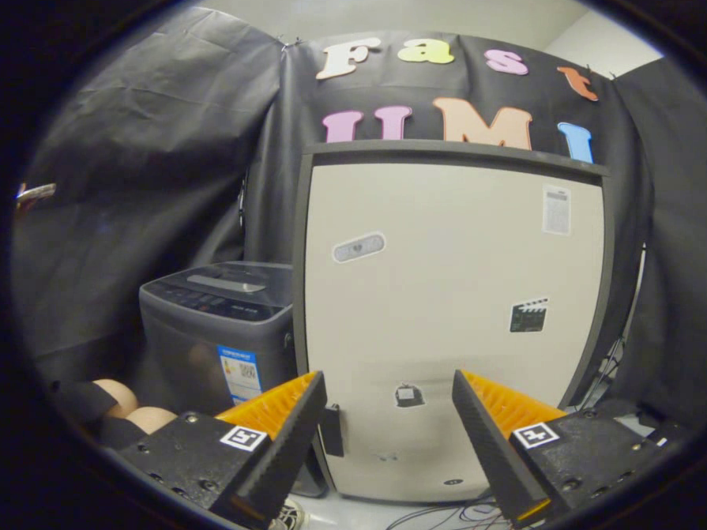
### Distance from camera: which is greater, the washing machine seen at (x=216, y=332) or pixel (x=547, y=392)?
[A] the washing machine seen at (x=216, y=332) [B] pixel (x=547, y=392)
[A]

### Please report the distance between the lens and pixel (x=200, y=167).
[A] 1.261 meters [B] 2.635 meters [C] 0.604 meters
[C]

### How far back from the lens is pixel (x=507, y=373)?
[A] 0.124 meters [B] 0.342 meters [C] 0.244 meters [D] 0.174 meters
[D]

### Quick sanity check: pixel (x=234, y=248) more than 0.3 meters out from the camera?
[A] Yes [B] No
[A]

